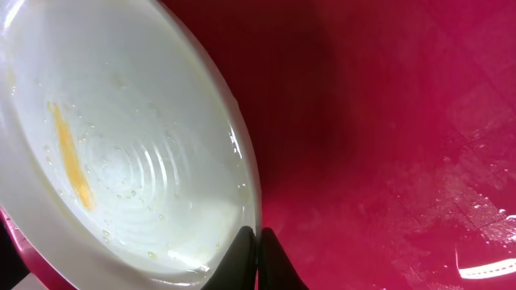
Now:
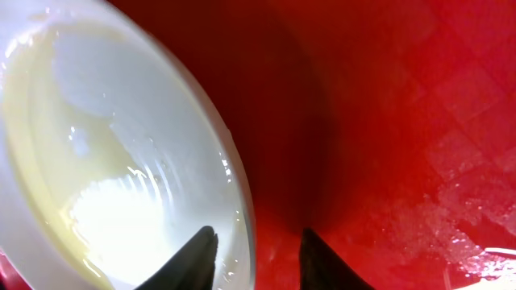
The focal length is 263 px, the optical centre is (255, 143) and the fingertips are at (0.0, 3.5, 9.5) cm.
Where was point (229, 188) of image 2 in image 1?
[236, 155]
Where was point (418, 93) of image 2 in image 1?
[443, 43]
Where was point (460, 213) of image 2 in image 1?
[484, 176]
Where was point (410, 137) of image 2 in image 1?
[432, 95]
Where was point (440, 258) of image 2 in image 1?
[459, 226]
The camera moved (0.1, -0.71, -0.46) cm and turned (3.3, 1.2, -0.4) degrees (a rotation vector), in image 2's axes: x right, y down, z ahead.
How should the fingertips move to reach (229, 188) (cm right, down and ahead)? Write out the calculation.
In image 1: (236, 155)
Lens distortion: small
Without the rotation = (236, 155) rotated by (-3.3, -1.2, 0.4) degrees = (230, 170)
Parallax in y = 170 - 188 = -18 px
Pixels from centre = 170 - 143 = 27 px
Depth = (focal length · move down - pixels from centre · move ahead) / parallax = (263 · (-0.71) - 27 · (-0.46)) / (-18) = (-186.73 - (-12.42)) / (-18) = -174.31 / (-18) = 9.7 cm
Right of the camera = (x - centre x) · depth / focal length = (229 - 255) · 9.7 / 263 = -1.0 cm
Down from the camera = (y - centre y) · depth / focal length = (188 - 143) · 9.7 / 263 = 1.7 cm
Offset = (right, down, depth) - fingertips = (-1.0, 1.7, 9.7) - (0.0, 3.5, 9.5) = (-1.0, -1.8, 0.2) cm
Between the fingers? maybe
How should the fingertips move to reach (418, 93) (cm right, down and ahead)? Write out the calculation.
In image 1: (443, 43)
Lens distortion: small
Without the rotation = (443, 43) rotated by (-3.3, -1.2, 0.4) degrees = (432, 63)
Parallax in y = 63 - 93 = -30 px
Pixels from centre = 63 - 143 = -80 px
Depth = (focal length · move down - pixels from centre · move ahead) / parallax = (263 · (-0.71) - (-80) · (-0.46)) / (-30) = (-186.73 - 36.8) / (-30) = -223.53 / (-30) = 7.5 cm
Right of the camera = (x - centre x) · depth / focal length = (418 - 255) · 7.5 / 263 = 4.6 cm
Down from the camera = (y - centre y) · depth / focal length = (93 - 143) · 7.5 / 263 = -1.4 cm
Offset = (right, down, depth) - fingertips = (4.6, -1.4, 7.5) - (0.0, 3.5, 9.5) = (4.6, -4.9, -2.0) cm
Between the fingers? no
